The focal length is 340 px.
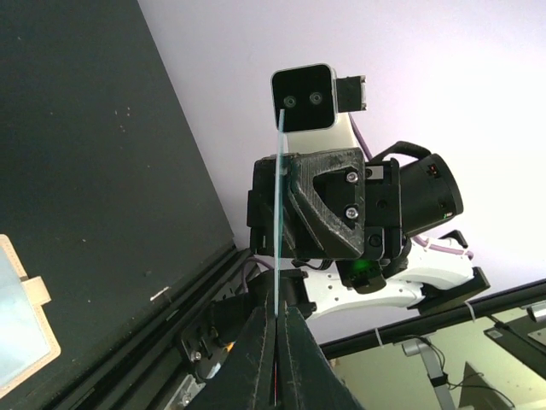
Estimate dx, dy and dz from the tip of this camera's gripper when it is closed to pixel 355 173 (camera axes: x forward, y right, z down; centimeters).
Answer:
(9.5, 4.6, -5.2)

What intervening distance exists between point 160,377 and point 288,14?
0.709 m

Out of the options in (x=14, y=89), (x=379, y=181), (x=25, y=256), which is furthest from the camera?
(x=14, y=89)

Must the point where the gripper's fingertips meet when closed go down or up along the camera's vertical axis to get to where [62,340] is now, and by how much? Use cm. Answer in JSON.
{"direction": "down", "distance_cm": 7.5}

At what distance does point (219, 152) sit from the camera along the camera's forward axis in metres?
0.779

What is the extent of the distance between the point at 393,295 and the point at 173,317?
0.306 m

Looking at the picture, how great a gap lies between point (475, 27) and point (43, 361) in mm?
839

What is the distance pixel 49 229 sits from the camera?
296mm

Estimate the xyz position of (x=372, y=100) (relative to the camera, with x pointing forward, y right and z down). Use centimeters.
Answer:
(70.6, 20.8, -22.7)

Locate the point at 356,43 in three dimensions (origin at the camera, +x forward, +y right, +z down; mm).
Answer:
(695, 172, -342)

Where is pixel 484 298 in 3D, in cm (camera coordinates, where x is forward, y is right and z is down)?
(72.1, 45.7, 19.7)

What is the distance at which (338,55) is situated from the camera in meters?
0.704

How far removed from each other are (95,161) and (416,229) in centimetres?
35.1

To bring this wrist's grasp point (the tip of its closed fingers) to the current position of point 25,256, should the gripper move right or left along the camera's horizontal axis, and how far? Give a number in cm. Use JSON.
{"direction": "left", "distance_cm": 20.0}

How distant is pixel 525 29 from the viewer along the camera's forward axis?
0.637 m

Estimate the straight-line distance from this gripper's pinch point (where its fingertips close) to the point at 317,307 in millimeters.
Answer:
368

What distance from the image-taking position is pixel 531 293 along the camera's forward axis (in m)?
0.694

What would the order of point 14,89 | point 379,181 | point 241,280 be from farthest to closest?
point 241,280
point 14,89
point 379,181

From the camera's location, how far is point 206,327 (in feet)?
1.516

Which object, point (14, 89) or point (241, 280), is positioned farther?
point (241, 280)

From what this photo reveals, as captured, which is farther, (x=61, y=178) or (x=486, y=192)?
(x=486, y=192)

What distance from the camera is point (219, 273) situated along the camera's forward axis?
2.021ft

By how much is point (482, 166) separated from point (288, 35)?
0.492 meters

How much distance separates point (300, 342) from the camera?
6.9 centimetres

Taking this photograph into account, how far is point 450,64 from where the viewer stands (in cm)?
66.8

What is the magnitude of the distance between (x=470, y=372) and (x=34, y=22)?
112.1cm

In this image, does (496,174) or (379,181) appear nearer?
(379,181)
